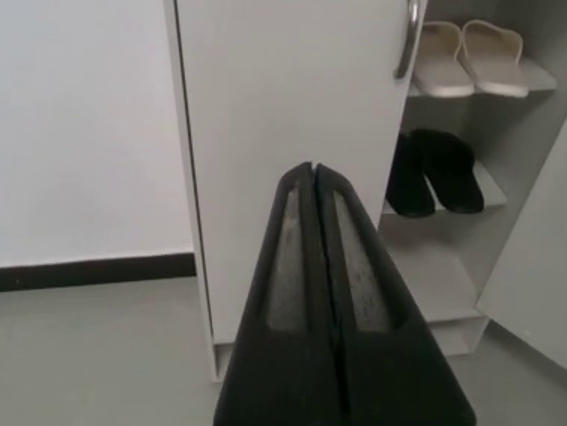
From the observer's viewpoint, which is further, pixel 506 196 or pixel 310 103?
pixel 506 196

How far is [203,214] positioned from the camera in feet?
1.901

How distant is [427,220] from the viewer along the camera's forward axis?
1.000 meters

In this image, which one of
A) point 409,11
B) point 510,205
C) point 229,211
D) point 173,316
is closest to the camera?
point 409,11

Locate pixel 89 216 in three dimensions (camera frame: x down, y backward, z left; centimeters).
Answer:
(0.5, -91.1, 36.1)

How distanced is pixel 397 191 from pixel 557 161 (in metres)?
0.215

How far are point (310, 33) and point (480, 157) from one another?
1.630 ft

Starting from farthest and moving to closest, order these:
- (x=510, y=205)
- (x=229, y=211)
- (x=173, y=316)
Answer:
(x=173, y=316) → (x=510, y=205) → (x=229, y=211)

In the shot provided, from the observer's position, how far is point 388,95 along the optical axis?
1.711 feet

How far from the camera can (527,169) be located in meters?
0.716

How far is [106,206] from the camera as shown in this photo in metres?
0.903

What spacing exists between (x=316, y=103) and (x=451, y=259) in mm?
559

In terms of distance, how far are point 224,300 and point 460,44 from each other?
471 mm

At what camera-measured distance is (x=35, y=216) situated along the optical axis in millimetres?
890

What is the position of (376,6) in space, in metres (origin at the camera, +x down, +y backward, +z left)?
(-0.191, -0.453, -0.086)

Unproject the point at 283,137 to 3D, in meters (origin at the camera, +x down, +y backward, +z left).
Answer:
(-0.082, -0.530, 0.000)

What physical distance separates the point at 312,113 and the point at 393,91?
0.089 meters

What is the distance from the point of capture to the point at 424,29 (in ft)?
2.141

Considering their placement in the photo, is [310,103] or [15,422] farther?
[15,422]

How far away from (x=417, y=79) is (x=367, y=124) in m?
0.114

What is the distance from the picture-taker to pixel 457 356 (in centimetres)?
95.4

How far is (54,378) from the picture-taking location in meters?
0.886

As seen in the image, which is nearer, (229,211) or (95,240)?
(229,211)
